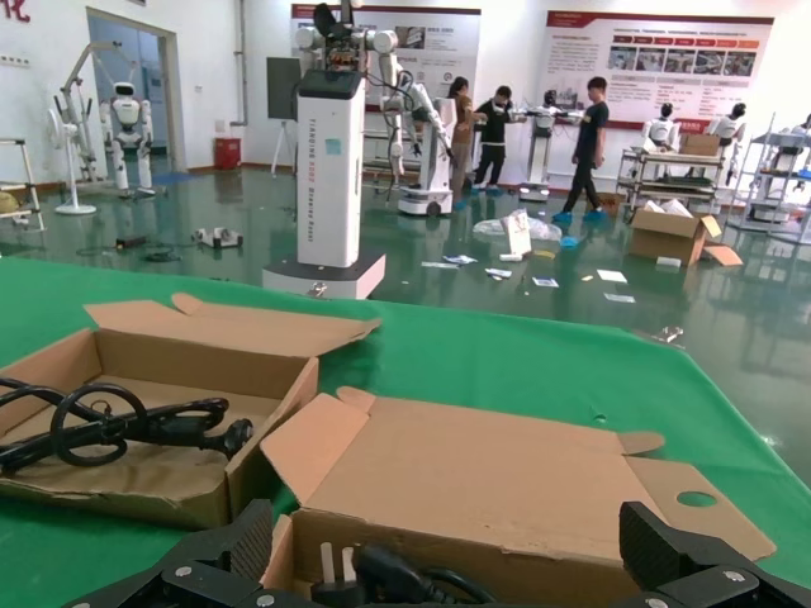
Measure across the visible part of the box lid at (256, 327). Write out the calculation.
Actual span ≈ 30.6 cm
Edges: (88, 306), (353, 340)
Apparent span = √((353 − 88)² + (340 − 306)²) = 267 px
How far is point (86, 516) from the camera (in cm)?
33.9
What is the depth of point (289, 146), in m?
6.833
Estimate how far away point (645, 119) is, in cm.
619.0
